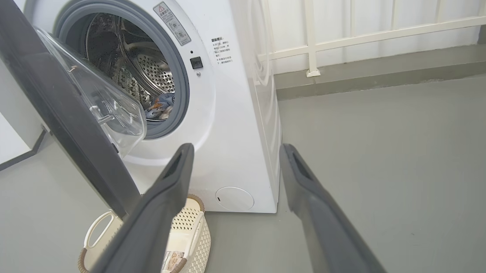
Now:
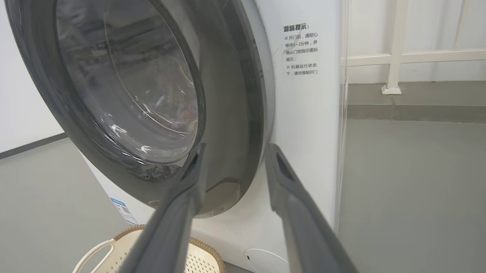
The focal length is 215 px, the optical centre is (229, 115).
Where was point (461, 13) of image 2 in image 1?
[351, 10]
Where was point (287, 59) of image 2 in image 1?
[216, 55]
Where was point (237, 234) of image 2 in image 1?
[208, 181]
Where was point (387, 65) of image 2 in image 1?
[307, 54]
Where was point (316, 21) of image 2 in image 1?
[226, 35]
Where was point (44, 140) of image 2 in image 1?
[6, 166]
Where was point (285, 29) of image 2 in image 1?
[212, 40]
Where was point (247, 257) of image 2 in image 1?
[218, 199]
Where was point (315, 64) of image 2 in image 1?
[230, 57]
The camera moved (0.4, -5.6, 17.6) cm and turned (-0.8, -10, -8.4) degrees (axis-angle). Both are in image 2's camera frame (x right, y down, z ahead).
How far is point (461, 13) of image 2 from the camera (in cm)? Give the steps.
Same point in image 1: (351, 10)
Lens distortion: too large to triangulate
Estimated depth ≈ 70.8 cm
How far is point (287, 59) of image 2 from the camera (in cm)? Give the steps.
Same point in image 1: (216, 55)
Lens distortion: small
Corrected for the turn = (216, 55) rotated by (0.8, 10, 8.4) degrees = (263, 53)
Disparity in x = 263 − 287 = -24 px
Pixels from centre = 263 − 229 = 34 px
Depth = (focal length × move right − pixels from centre × move ahead) / disparity = (215 × 0.4 − 34 × 17.6) / (-24) = (86 − 598.4) / (-24) = -512.4 / (-24) = 21.3 cm
